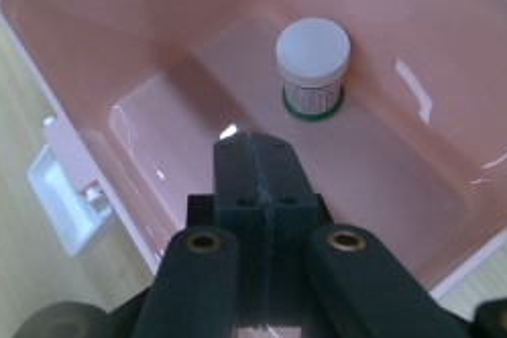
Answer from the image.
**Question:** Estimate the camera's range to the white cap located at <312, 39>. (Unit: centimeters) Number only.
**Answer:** 24.5

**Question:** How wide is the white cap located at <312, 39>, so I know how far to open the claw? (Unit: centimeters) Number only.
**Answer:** 3.8

